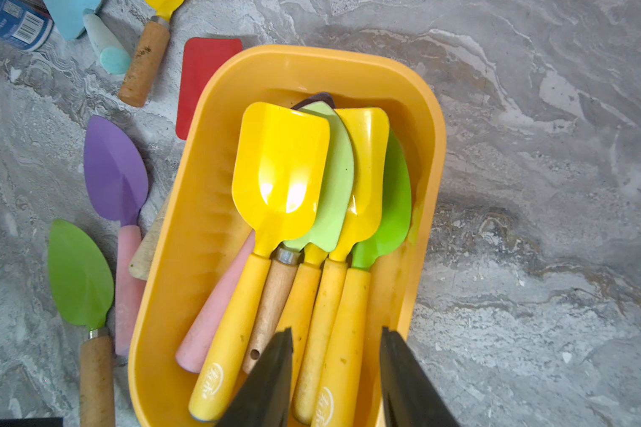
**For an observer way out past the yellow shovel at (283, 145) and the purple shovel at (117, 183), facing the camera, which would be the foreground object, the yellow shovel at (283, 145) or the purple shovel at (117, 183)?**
the purple shovel

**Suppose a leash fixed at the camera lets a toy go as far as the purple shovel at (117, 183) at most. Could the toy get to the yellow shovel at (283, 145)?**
yes

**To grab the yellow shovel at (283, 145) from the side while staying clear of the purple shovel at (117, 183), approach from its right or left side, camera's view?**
right

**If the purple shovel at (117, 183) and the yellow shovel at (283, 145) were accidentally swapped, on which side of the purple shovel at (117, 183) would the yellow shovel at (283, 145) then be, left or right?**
left

